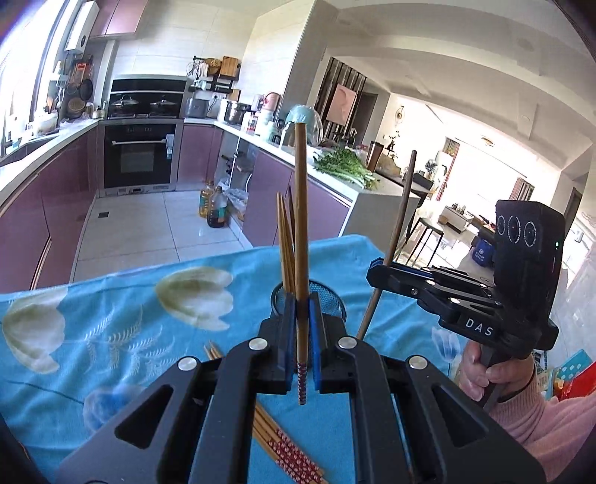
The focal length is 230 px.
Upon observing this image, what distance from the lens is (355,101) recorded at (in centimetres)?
355.9

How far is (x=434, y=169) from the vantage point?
5.32m

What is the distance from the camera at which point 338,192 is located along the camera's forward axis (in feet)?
2.91

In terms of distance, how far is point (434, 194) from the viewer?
17.814 feet

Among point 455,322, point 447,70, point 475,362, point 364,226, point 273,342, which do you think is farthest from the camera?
point 447,70

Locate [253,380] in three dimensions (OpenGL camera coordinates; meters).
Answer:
(-0.015, -0.045, -0.063)

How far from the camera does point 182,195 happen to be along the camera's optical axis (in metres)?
2.12

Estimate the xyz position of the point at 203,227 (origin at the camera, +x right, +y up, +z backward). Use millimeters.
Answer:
(-805, 109, -1786)

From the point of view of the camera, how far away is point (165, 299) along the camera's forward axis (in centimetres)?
28.5

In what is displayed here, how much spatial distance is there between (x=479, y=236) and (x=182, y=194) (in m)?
4.41

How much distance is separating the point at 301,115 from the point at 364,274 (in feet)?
4.87

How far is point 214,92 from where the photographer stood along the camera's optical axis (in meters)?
2.17

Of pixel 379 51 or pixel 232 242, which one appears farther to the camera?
pixel 379 51

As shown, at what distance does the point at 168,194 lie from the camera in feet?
6.76

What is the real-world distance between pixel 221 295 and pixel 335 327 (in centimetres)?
28.6

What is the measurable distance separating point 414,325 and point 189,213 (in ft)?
6.47

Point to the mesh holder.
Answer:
[332,298]

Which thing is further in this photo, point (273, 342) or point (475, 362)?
point (475, 362)

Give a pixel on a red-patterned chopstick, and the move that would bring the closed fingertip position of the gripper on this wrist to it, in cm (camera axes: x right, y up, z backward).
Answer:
(301, 223), offset (0.1, 4.3, 2.0)
